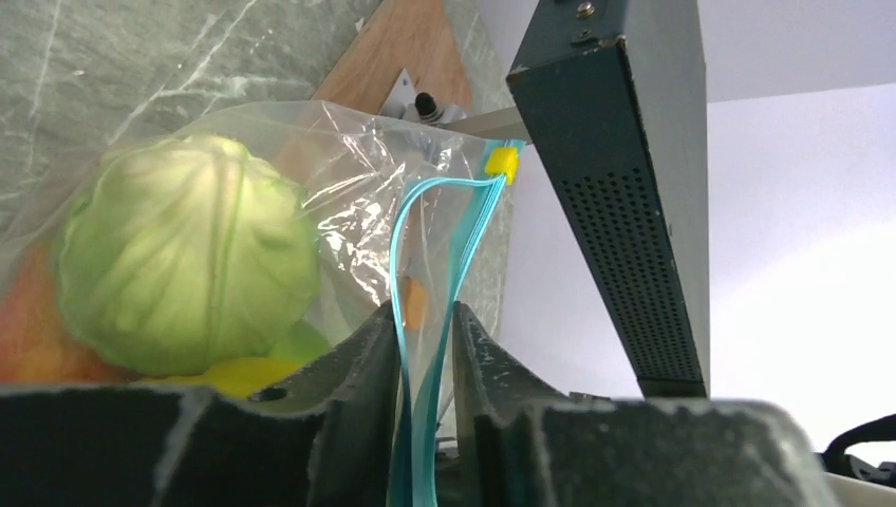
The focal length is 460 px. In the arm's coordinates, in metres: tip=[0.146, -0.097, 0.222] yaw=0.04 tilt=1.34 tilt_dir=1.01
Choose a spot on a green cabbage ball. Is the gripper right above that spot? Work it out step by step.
Green cabbage ball: pixel (186, 254)
Where the gripper would land: (173, 298)
Gap right in the picture ≈ 0.005 m
Gap up in the picture ≈ 0.020 m
Picture right, in the arm's axes = (cos(yaw), sin(yaw)) = (cos(0.04), sin(0.04)) = (0.999, 0.040)
Picture up, in the arm's axes = (-sin(yaw), cos(yaw)) = (-0.040, 0.999)
Move = gap right · picture right + gap up · picture up = 0.005 · (0.999, 0.040) + 0.020 · (-0.040, 0.999) = (0.004, 0.020) m
Goal = tip + move = (0.146, -0.097) + (0.004, 0.020) = (0.150, -0.077) m
Length of the move = √(0.004² + 0.020²) = 0.02040 m
Lined up (within 0.02 m)? 0.02040 ≥ 0.02, so no
